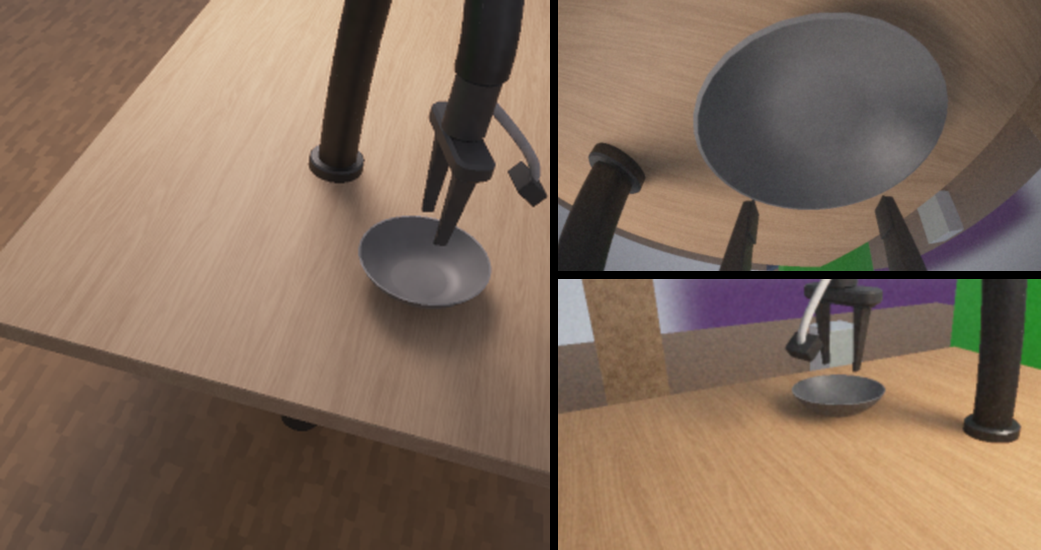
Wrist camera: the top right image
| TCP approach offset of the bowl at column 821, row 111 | 8.5 cm |
